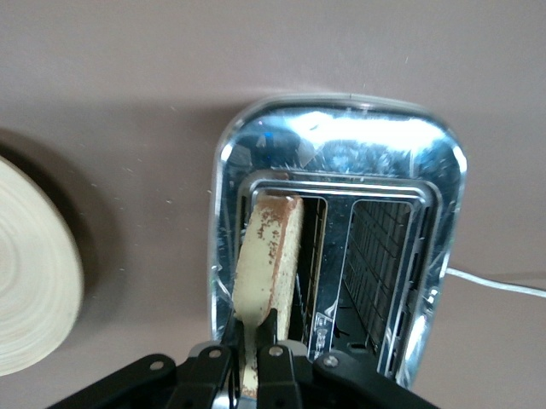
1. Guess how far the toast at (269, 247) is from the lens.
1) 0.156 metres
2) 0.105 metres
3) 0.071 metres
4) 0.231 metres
1
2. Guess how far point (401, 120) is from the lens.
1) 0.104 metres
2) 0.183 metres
2
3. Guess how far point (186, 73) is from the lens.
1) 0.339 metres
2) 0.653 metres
1
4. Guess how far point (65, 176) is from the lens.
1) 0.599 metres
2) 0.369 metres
2
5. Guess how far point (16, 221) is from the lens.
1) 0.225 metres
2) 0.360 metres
2
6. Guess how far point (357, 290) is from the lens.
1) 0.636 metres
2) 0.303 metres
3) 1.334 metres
2
